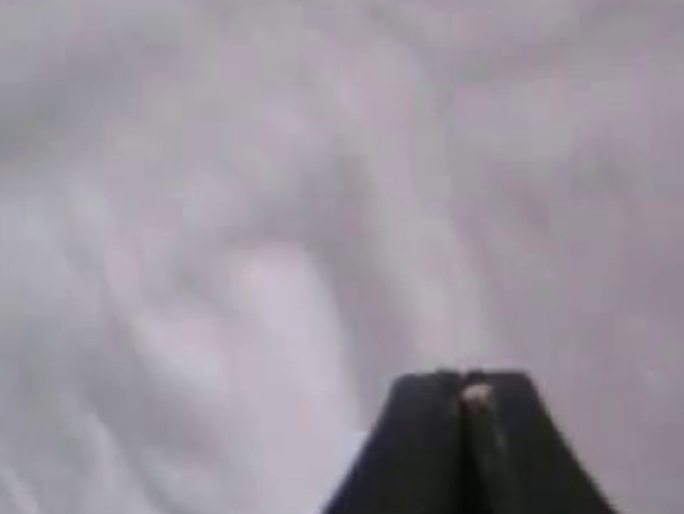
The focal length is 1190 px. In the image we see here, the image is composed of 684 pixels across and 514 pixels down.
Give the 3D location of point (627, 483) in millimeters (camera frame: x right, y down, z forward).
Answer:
(44, 35, 185)

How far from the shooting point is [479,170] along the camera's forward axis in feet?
0.57

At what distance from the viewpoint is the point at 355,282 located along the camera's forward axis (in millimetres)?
178

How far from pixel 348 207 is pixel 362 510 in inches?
3.46

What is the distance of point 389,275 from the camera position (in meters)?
0.18

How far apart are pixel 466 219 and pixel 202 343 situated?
0.04 meters

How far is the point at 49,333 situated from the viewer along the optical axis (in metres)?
0.18

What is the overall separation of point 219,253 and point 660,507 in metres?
0.08

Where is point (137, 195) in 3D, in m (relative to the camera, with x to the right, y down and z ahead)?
(-0.029, -0.009, 0.173)

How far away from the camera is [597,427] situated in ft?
0.60

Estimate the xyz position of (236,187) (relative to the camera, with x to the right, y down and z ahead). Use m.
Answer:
(-0.015, -0.010, 0.174)

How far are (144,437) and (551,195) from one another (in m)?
0.07

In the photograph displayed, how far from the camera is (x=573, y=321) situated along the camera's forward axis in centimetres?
18.0

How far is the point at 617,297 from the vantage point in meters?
0.18

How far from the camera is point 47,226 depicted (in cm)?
17.4

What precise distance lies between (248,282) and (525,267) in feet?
0.13

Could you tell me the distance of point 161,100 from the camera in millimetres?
170
